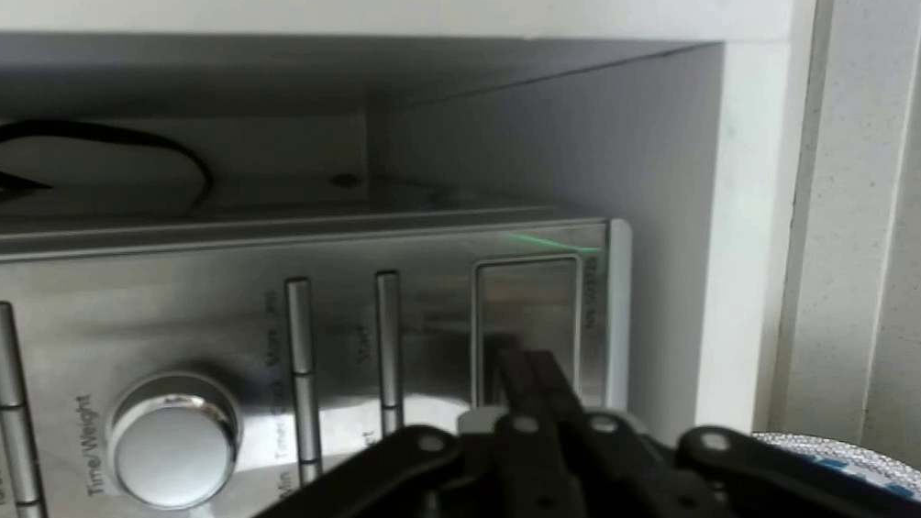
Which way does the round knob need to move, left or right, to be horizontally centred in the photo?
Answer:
right
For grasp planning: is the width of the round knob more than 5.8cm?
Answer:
No.
